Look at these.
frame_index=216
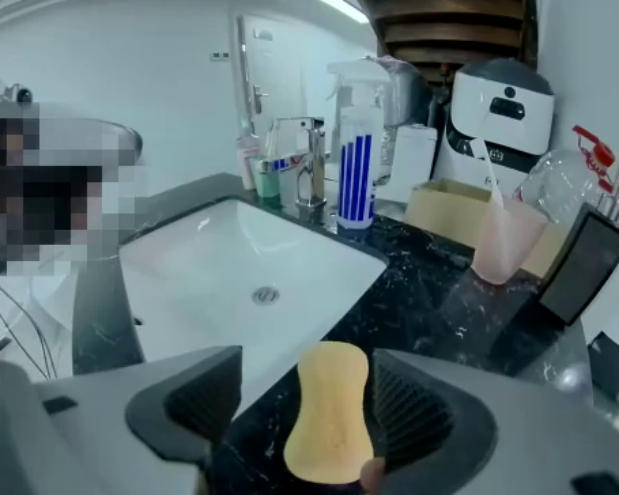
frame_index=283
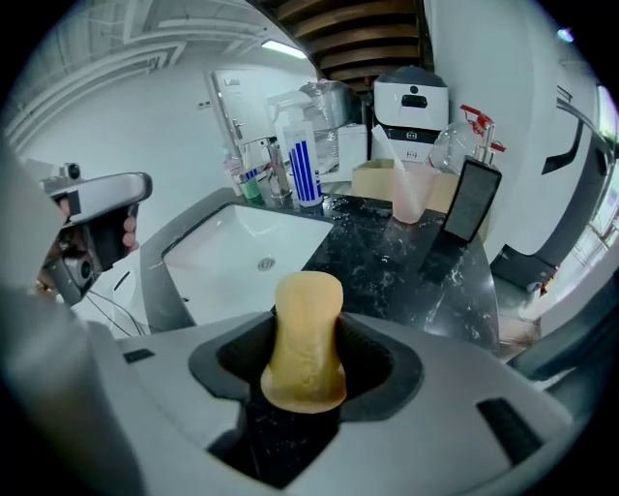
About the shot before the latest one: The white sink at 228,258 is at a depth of 453 mm.
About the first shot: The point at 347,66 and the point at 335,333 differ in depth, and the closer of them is the point at 335,333.
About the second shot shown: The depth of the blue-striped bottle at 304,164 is 284 mm.
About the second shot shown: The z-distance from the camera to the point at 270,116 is 2262 mm.
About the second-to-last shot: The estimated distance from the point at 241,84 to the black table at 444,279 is 2738 mm.
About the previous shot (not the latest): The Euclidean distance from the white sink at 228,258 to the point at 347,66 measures 429 mm.
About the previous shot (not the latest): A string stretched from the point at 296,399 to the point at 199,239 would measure 440 mm.
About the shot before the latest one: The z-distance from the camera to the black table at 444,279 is 234 mm.
